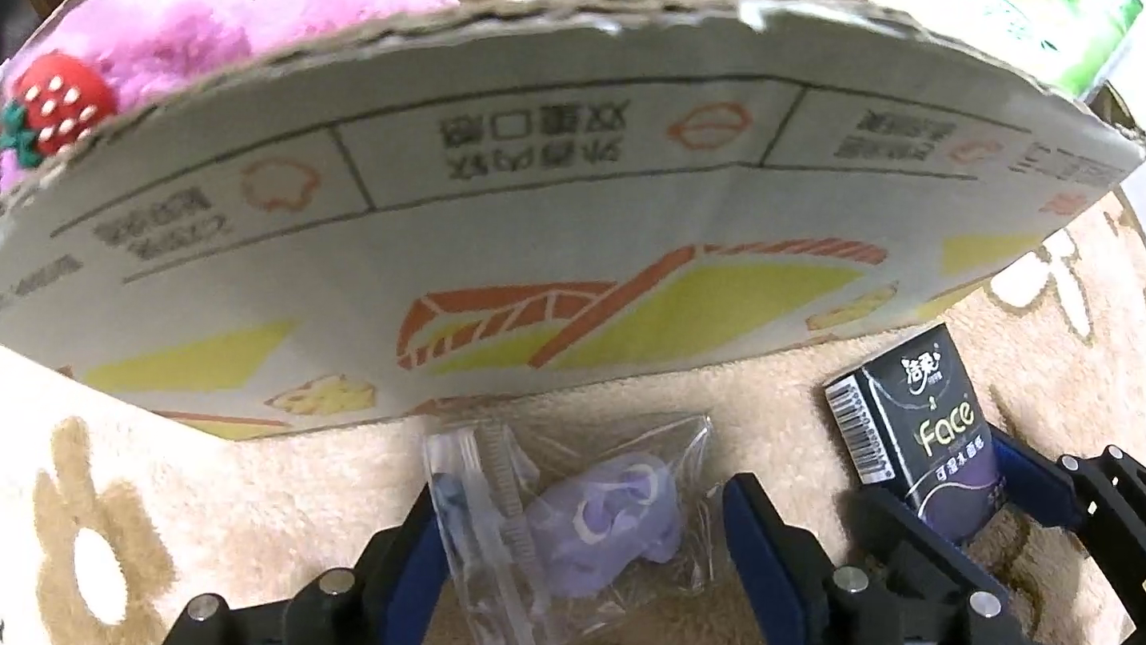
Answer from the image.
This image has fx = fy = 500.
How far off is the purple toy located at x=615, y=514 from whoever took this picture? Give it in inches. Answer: 4.3in
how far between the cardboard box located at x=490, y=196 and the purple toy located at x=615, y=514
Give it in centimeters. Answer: 8.3cm
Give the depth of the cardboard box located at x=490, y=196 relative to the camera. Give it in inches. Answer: 1.8in
